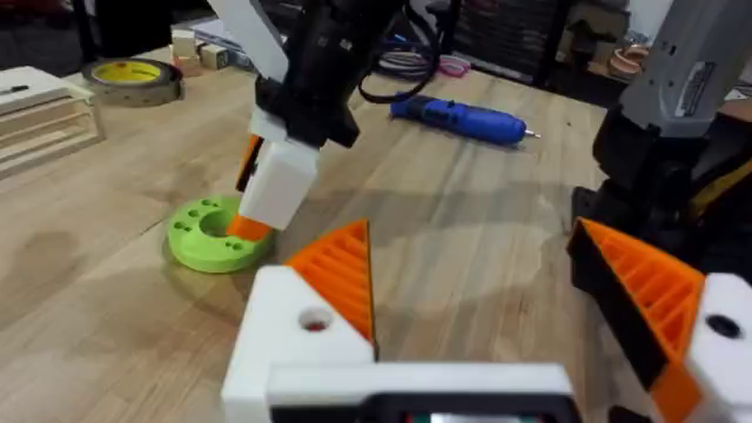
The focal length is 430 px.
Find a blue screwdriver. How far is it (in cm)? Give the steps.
Location: (489, 125)
Edges: (462, 134), (469, 106)
Size in the image = √((469 - 462)² + (134 - 106)²) = 29 px
True size ≈ 4.2 cm
Distance from the camera = focal length × true size / size in the image = 430 × 4.2 / 29 = 62.3 cm
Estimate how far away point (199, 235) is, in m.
0.364
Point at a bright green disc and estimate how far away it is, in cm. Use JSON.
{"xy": [215, 253], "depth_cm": 35.3}
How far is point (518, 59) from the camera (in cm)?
163.0
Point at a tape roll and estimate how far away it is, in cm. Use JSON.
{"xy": [134, 82], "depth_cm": 55.0}
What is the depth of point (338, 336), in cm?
12.8
